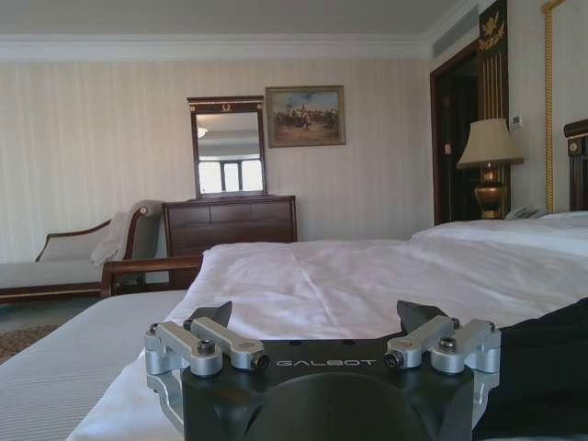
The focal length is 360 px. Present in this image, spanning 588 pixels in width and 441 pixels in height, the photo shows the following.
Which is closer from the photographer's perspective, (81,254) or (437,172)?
(81,254)

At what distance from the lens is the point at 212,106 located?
3.539m

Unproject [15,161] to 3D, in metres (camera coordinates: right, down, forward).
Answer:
(-2.676, -0.608, 3.406)

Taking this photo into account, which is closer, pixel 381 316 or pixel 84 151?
pixel 381 316

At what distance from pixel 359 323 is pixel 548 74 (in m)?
2.601

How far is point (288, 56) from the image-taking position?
3.661 metres

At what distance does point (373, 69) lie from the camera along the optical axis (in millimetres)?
3786

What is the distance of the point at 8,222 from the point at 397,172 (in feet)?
12.760

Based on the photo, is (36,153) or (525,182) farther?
(36,153)

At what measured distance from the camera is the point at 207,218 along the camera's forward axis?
10.406ft

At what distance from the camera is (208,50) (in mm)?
3553

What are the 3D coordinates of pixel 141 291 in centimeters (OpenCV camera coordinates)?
(-143.5, 61.7, 334.6)

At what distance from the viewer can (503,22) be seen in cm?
267.7

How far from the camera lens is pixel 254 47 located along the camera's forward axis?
3609 mm

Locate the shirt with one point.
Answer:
[542,368]

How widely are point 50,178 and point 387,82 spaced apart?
11.519ft

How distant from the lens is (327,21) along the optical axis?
3383mm

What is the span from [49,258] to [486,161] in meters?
3.765
